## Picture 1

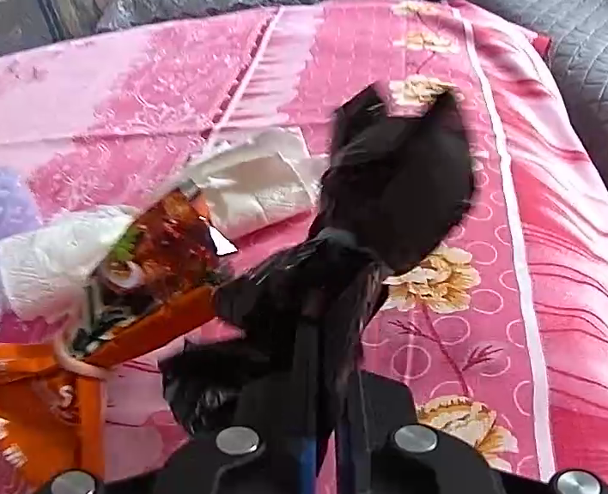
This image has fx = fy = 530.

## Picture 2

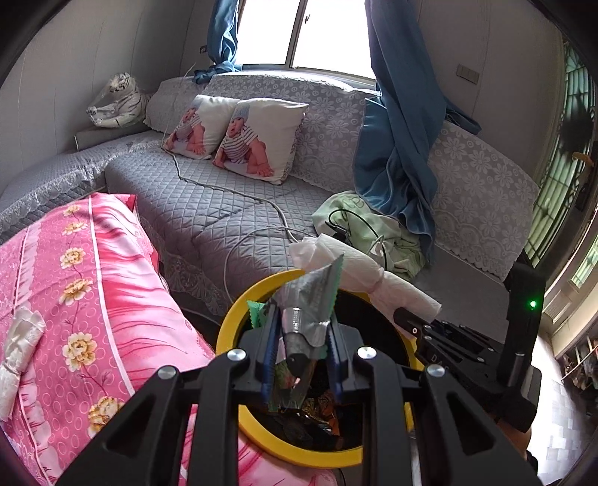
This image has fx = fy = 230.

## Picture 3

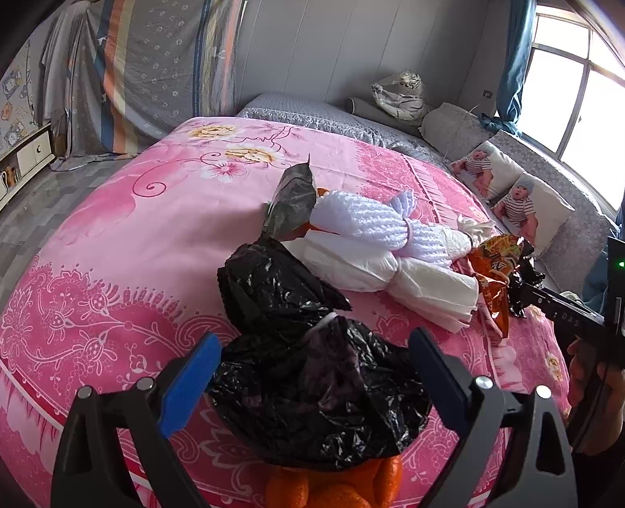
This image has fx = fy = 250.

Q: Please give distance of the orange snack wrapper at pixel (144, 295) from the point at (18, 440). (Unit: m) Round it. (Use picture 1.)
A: 0.08 meters
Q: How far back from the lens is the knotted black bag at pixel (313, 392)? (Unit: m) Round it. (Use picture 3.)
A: 0.09 meters
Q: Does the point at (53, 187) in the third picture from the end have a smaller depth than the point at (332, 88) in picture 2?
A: yes
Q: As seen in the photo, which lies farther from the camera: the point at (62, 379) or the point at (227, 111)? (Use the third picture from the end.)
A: the point at (227, 111)
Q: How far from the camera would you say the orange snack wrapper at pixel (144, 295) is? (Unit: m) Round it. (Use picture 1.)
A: 0.17 meters
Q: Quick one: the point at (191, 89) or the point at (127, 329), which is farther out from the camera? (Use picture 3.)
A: the point at (191, 89)
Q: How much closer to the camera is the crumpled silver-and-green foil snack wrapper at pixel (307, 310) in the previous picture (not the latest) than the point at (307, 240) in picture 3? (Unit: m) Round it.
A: 0.07 meters
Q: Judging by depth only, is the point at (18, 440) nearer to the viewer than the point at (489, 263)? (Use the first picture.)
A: yes
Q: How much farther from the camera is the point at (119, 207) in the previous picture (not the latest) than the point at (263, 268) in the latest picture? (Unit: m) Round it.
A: 0.25 meters
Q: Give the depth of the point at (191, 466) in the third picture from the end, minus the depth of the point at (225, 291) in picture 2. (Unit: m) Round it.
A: -0.46 meters
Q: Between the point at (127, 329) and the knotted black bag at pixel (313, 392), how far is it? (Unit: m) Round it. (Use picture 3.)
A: 0.13 meters
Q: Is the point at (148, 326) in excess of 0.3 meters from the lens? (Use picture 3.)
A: no
